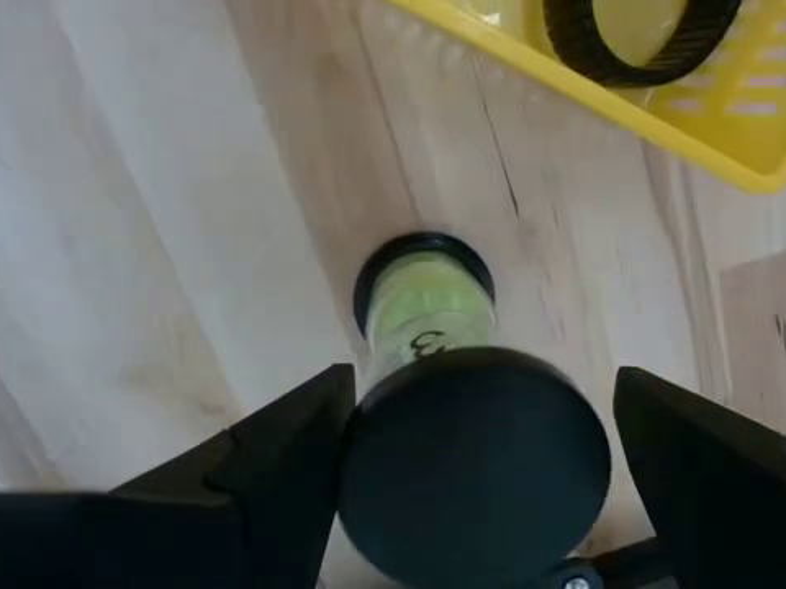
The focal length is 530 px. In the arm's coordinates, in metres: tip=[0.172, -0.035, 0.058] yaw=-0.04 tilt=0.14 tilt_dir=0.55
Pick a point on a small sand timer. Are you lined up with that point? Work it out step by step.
Small sand timer: at (423, 303)
Where the gripper would land: (488, 388)
Offset right in the picture ≈ -0.009 m
Offset up in the picture ≈ 0.007 m
Picture right, in the arm's axes = (cos(yaw), sin(yaw)) = (cos(-0.04), sin(-0.04)) = (0.999, -0.040)
Picture up, in the arm's axes = (-sin(yaw), cos(yaw)) = (0.040, 0.999)
Move = offset right × picture right + offset up × picture up = -0.009 × (0.999, -0.040) + 0.007 × (0.040, 0.999) = (-0.009, 0.007) m
Goal = tip + move = (0.172, -0.035) + (-0.009, 0.007) = (0.163, -0.028) m
Distance to move = √((-0.009)² + 0.007²) = 0.011 m
Lined up (within 0.02 m)? 0.011 < 0.02, so yes
